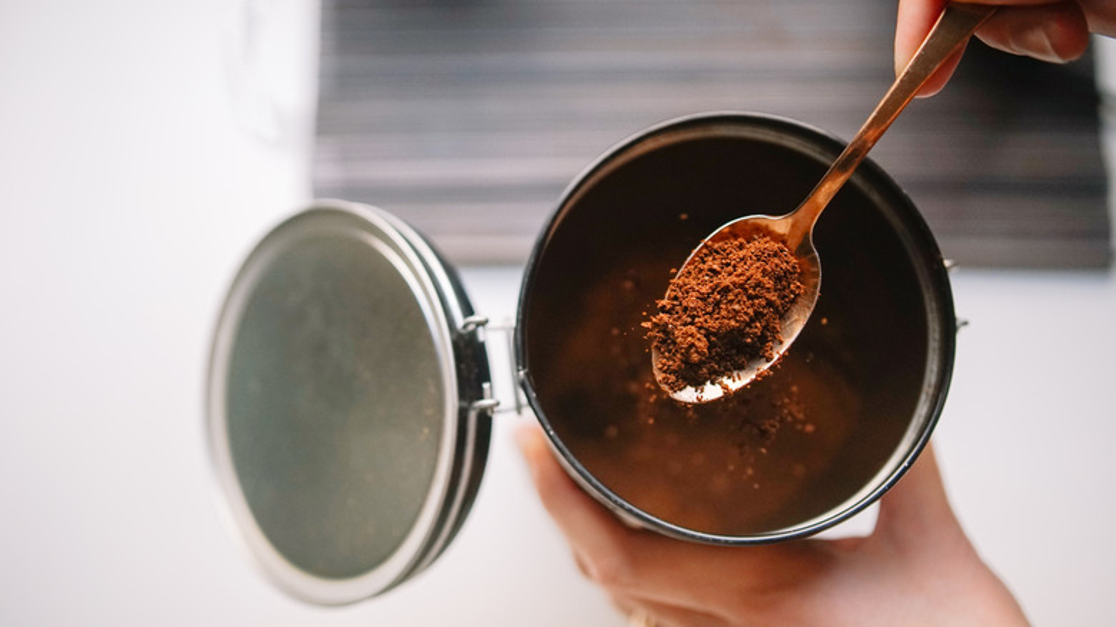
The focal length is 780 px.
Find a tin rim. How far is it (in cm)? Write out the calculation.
Pixel: (902, 224)
Endpoints: (558, 206), (945, 400)
Size in pixels = √((945 - 558)² + (400 - 206)²) = 433 px
True size ≈ 10.3 cm
Distance = focal length · true size / size in pixels = 780 · 10.3 / 433 = 18.6 cm
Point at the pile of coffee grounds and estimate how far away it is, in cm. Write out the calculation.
Pixel: (723, 311)
Endpoints: (660, 382), (786, 245)
Size in pixels = √((786 - 660)² + (382 - 245)²) = 186 px
True size ≈ 4.2 cm
Distance = focal length · true size / size in pixels = 780 · 4.2 / 186 = 17.6 cm
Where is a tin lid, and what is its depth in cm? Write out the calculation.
Pixel: (345, 402)
Endpoints: (342, 202), (348, 600)
Size in pixels = √((348 - 342)² + (600 - 202)²) = 398 px
True size ≈ 11.1 cm
Distance = focal length · true size / size in pixels = 780 · 11.1 / 398 = 21.8 cm
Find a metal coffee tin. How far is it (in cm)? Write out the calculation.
Pixel: (419, 400)
Endpoints: (213, 428), (952, 302)
Size in pixels = √((952 - 213)² + (428 - 302)²) = 750 px
True size ≈ 19.5 cm
Distance = focal length · true size / size in pixels = 780 · 19.5 / 750 = 20.3 cm
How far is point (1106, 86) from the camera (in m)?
0.297
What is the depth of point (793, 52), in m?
0.301
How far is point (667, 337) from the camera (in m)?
0.177
